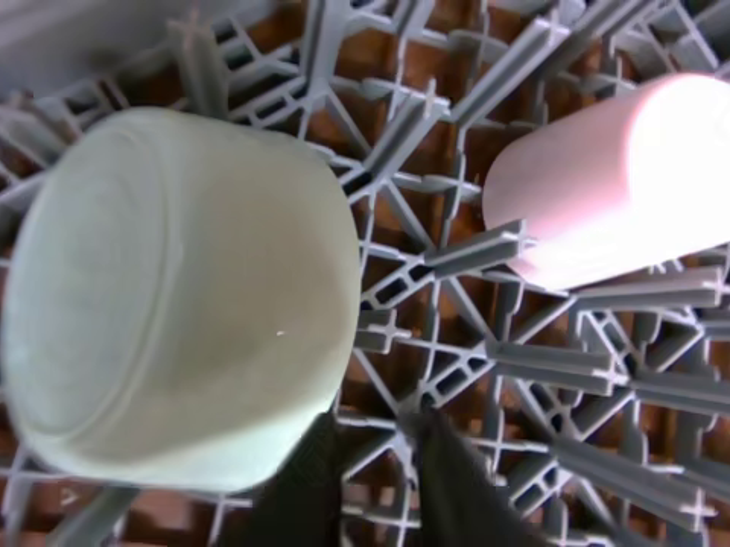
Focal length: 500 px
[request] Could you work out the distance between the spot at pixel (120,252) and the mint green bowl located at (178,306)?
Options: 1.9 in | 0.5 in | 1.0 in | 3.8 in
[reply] 1.0 in
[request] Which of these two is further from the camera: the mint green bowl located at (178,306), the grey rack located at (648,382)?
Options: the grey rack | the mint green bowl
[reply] the grey rack
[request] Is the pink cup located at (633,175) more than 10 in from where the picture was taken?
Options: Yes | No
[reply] No
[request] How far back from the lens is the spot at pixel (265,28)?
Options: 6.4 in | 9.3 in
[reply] 9.3 in
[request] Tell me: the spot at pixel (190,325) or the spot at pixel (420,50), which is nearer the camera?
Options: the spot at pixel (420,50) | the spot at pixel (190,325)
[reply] the spot at pixel (190,325)
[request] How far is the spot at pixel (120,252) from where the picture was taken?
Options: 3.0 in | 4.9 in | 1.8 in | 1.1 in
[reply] 4.9 in
